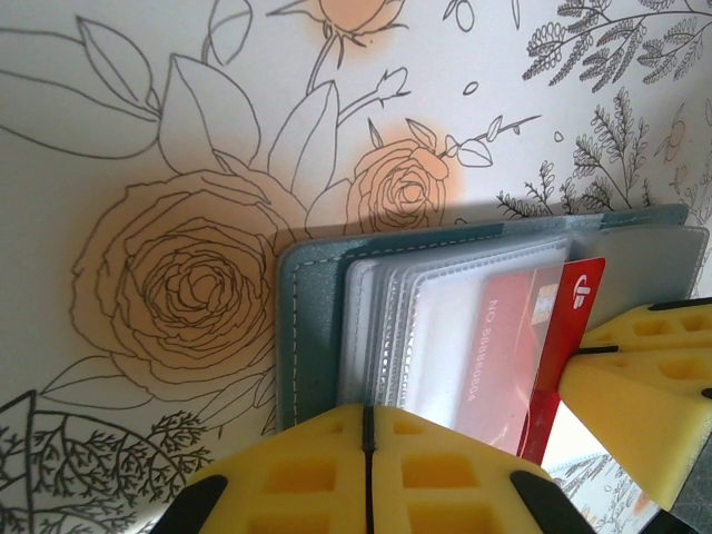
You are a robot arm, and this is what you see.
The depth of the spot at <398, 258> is 87 millimeters.
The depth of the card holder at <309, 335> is 86 millimeters.
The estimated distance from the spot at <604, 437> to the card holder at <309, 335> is 97 millimeters.
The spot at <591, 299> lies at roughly 127 millimeters from the camera.
